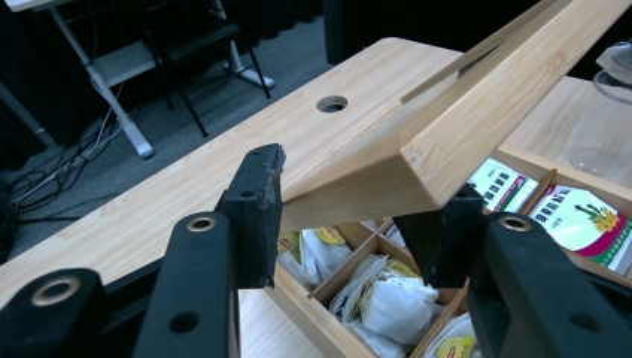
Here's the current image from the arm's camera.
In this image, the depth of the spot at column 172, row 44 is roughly 148.9 cm.
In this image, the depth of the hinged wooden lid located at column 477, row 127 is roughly 7.0 cm.
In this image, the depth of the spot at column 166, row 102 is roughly 200.6 cm.
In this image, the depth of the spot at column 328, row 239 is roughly 26.5 cm.
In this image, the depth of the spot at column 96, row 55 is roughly 168.5 cm.
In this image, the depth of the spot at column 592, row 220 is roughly 23.2 cm.
